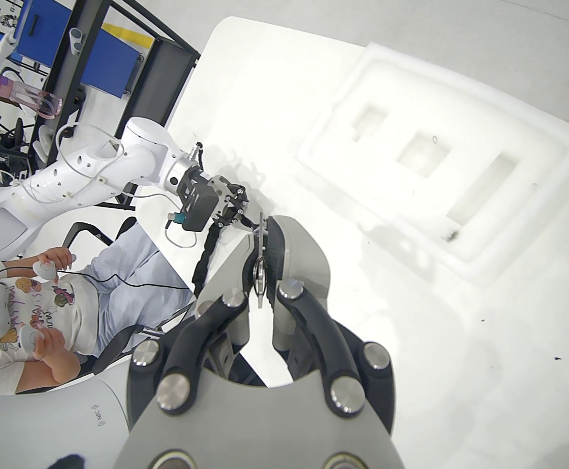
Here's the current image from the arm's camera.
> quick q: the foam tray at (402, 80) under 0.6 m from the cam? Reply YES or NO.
YES
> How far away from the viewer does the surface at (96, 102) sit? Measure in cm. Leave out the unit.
225.9
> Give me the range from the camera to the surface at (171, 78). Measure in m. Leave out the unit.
0.953
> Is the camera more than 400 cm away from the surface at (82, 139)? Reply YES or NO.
NO
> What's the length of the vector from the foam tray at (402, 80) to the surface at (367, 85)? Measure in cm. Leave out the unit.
4.9
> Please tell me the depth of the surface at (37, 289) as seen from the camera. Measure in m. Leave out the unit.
0.684
